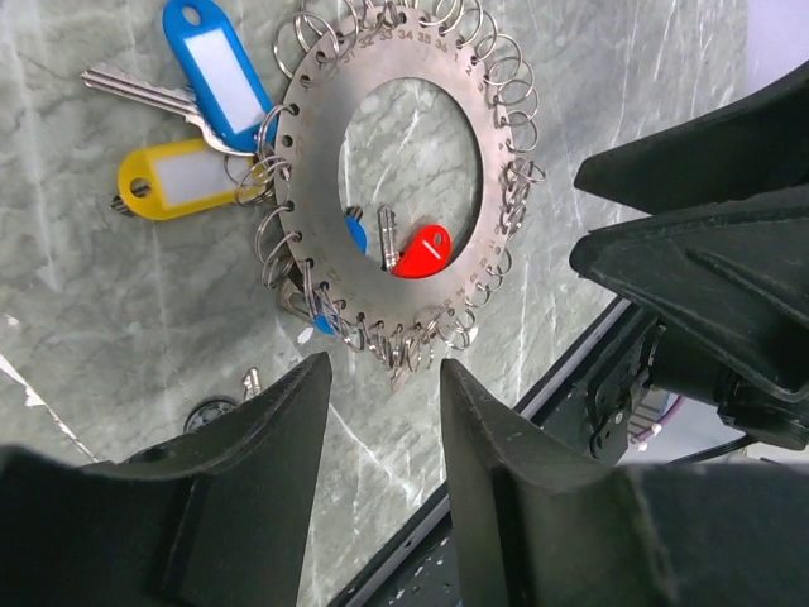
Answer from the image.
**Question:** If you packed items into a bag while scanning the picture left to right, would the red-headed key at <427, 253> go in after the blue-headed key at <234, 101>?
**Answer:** yes

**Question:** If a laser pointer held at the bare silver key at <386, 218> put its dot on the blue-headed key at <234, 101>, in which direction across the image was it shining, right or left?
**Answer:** left

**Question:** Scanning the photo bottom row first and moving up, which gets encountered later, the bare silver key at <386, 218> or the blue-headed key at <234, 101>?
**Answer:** the blue-headed key

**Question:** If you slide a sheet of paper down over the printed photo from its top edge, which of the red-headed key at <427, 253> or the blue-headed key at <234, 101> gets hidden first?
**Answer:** the blue-headed key

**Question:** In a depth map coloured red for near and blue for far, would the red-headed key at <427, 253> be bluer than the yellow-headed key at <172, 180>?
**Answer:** yes

